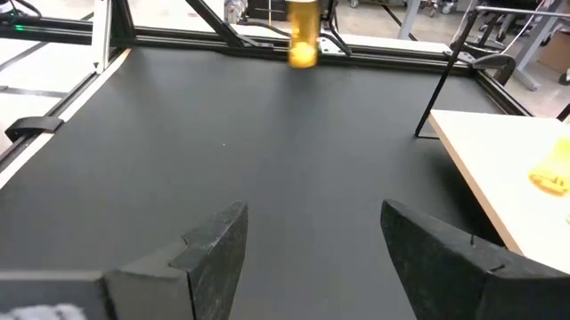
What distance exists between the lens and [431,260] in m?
0.075

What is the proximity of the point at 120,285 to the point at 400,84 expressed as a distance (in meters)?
0.590

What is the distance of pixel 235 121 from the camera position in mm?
420

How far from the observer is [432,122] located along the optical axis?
1.294 feet

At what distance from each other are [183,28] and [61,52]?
22.9 centimetres

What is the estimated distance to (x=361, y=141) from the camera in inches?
16.18

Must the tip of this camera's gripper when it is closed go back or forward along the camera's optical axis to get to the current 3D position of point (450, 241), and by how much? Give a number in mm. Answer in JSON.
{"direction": "back", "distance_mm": 39}

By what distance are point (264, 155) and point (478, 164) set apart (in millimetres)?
252

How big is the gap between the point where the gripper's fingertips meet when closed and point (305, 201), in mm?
217

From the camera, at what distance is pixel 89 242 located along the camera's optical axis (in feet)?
0.874

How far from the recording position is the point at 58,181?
12.36 inches

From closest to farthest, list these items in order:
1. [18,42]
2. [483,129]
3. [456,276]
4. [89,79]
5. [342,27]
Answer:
[456,276] < [483,129] < [89,79] < [18,42] < [342,27]

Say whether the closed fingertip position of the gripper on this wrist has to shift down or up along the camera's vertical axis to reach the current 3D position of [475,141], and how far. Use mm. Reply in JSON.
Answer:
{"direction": "up", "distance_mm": 43}

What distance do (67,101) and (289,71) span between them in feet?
1.186

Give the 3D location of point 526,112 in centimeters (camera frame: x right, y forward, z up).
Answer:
(40.5, 48.2, 8.4)

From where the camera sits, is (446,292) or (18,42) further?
(18,42)

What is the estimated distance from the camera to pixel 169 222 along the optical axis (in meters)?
0.290

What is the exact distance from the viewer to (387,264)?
0.277 metres

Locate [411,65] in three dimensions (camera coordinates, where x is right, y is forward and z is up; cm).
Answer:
(26.0, 59.6, 20.1)

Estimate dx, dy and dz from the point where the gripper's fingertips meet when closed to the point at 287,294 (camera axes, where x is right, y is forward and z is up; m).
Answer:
(-0.010, 0.139, -0.096)

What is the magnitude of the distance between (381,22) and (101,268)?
3.661 m

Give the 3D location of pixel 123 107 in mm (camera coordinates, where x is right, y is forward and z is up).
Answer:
(-240, 421, 81)

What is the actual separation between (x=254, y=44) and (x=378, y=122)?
0.295 m

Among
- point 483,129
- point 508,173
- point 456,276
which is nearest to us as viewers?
point 456,276

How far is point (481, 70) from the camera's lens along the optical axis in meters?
0.591

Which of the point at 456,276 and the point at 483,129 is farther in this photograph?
the point at 483,129

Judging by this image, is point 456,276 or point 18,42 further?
point 18,42
